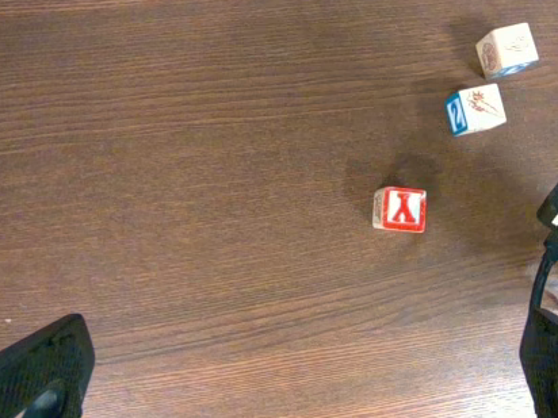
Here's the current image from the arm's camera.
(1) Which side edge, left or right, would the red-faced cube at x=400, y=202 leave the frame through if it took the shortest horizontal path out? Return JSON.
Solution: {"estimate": "right"}
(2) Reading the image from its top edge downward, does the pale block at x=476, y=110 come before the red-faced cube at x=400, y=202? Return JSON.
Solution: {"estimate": "yes"}
